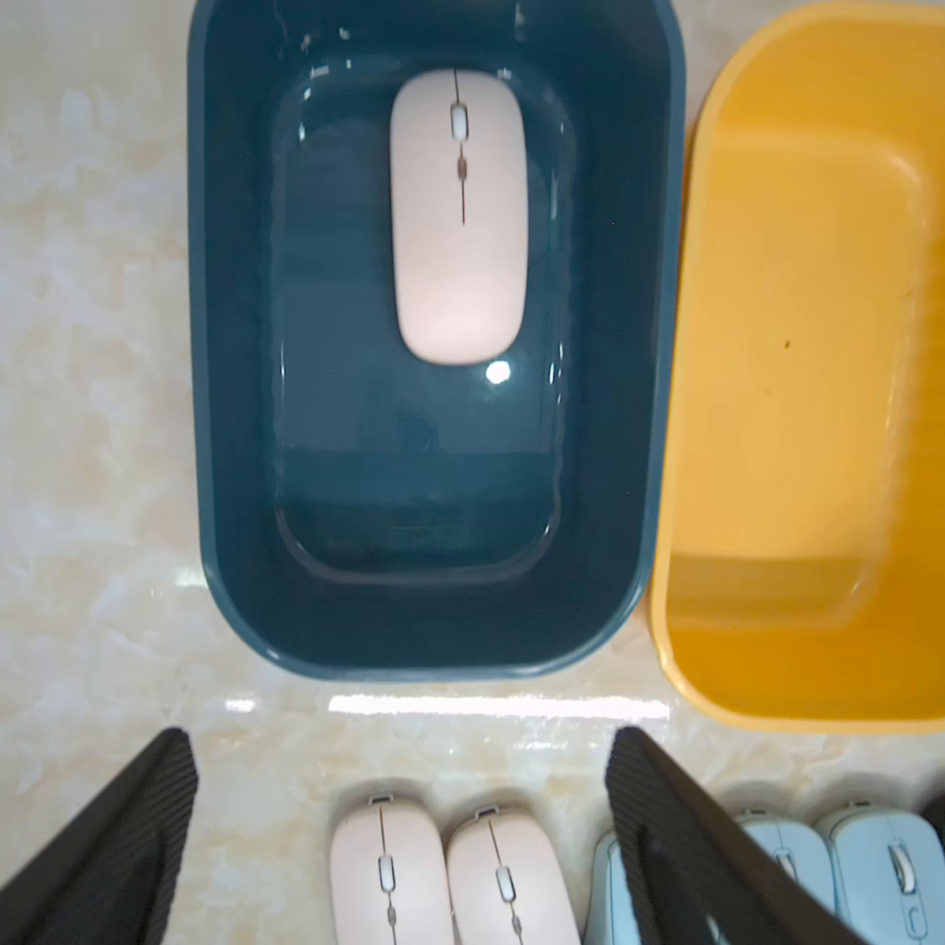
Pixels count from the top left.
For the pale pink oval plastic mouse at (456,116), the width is 5.4 cm.
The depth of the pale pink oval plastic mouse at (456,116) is 20.9 cm.
